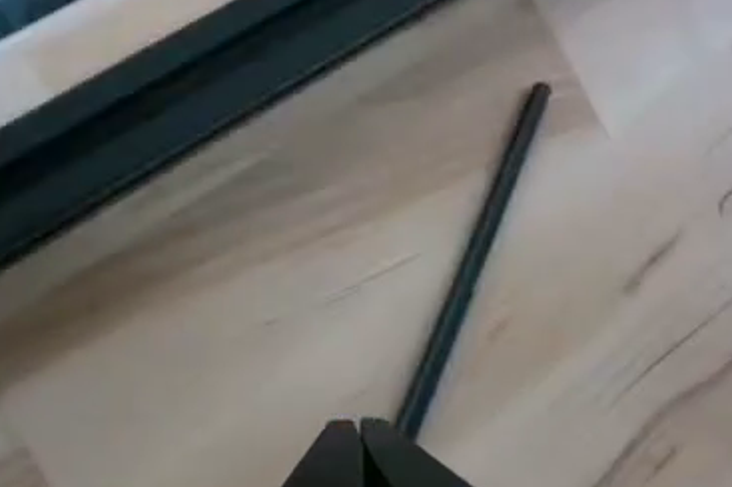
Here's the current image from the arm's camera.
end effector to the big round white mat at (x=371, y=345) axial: not in this picture
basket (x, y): basket not found
